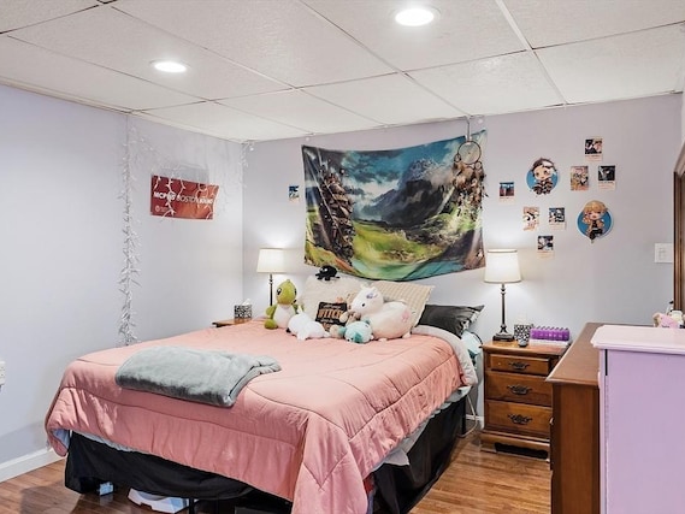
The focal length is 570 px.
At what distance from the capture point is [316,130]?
4.43 meters

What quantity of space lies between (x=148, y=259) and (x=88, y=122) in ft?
3.35

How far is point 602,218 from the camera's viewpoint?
3.63m

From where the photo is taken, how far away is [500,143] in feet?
12.9

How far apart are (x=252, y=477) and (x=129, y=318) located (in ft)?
7.01

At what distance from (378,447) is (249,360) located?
69 centimetres

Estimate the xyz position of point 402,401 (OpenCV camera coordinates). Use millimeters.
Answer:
(291, 697, 2731)

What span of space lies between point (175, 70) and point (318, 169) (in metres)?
1.86

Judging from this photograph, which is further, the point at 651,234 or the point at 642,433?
the point at 651,234

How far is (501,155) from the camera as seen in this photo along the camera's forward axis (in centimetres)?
394

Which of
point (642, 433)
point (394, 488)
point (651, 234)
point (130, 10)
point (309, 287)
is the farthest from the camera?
point (309, 287)

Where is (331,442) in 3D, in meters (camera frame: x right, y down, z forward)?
(-0.04, 0.70, 2.13)

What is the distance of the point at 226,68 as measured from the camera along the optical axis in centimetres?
286

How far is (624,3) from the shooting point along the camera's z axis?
6.89 ft

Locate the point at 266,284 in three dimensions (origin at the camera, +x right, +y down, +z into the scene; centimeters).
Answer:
(-66, 24, 494)

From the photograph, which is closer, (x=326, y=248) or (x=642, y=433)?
(x=642, y=433)

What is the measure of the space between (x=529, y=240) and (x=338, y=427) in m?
2.26

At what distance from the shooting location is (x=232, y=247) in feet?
16.3

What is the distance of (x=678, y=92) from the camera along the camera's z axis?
3372 millimetres

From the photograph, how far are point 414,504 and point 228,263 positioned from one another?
2760mm

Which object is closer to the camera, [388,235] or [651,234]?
[651,234]

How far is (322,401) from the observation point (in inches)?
88.4

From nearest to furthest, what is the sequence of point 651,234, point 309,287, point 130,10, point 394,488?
1. point 130,10
2. point 394,488
3. point 651,234
4. point 309,287
